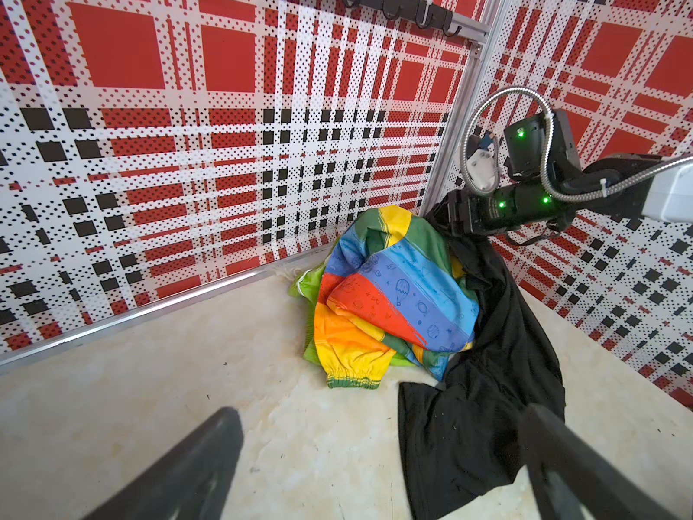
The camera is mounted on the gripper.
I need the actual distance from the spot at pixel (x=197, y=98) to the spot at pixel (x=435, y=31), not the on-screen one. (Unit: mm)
470 millimeters.

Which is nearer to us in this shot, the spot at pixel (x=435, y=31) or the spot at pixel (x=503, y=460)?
The spot at pixel (x=503, y=460).

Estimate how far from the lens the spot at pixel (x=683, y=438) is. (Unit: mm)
447 millimeters.

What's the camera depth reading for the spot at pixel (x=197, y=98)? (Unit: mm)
419 millimeters.

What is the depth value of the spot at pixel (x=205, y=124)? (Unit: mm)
443 millimeters.

